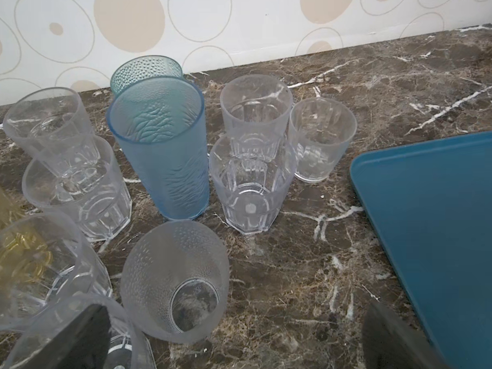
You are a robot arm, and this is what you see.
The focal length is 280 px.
**Question:** what sideways move puts the gripper in line with the dark teal tray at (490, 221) (cm)? Number only. Use signs: + is left.
**Answer:** -28.9

**Question:** how much sideways and how much vertical for the gripper to target the blue tumbler at (156, 112)
I need it in cm. Number only. Count left and down as positive.
**Answer:** [+8.1, -0.2]

**Question:** lateral offset of the smaller tumbler at (316, 150) from the gripper fingers (cm)? Number only. Positive means left.
**Answer:** -9.1

**Question:** How deep is the dark teal tray relative to the fingertips, in the gripper's pointing direction (cm)? Number only.
**Answer:** 18.4

**Question:** Along the gripper's forward direction, how far do the fingertips have left to the smaller tumbler at (316, 150) (cm)? Number only.
**Answer:** 21.1

**Question:** How far is the blue tumbler at (156, 112) in front of your fingers, counting only the direction they point (cm)? Number only.
**Answer:** 21.8

